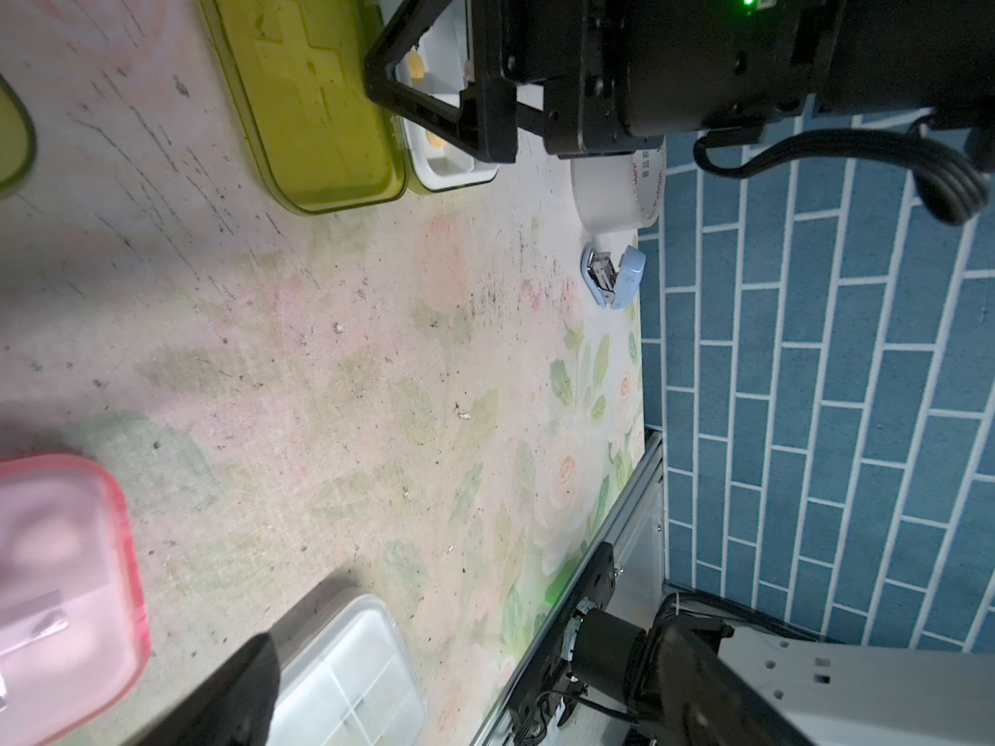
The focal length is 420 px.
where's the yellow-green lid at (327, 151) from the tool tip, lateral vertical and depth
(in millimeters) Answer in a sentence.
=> From the current fingertip position, the yellow-green lid at (327, 151) is reached by moving 58 mm left, 96 mm up and 132 mm forward.
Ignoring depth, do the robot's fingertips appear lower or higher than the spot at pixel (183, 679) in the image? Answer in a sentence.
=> The robot's fingertips are higher in the image.
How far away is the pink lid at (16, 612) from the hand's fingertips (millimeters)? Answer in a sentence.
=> The gap between the jaw tips and the pink lid at (16, 612) is about 111 mm.
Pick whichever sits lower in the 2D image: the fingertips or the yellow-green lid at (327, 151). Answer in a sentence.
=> The fingertips are lower in the 2D image.
